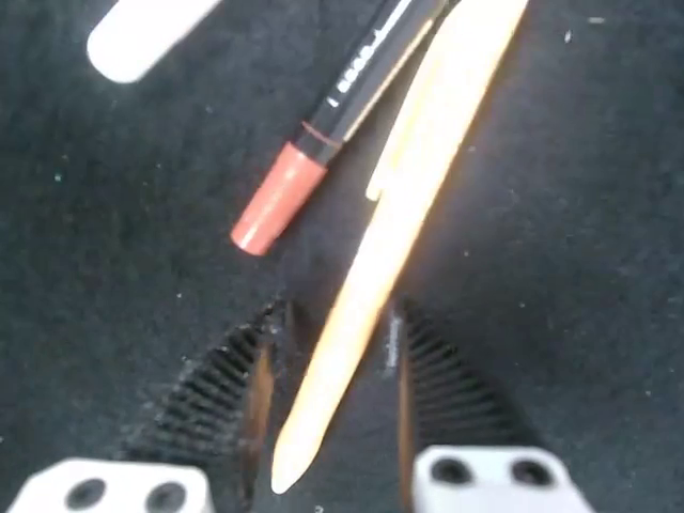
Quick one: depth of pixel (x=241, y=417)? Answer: 9.1 cm
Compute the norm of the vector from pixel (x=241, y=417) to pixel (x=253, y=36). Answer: 7.9 cm
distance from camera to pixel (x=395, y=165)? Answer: 10.5 cm
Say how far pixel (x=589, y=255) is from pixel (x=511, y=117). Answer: 4.1 cm
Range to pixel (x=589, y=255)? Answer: 12.1 cm
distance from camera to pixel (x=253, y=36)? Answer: 10.6 cm
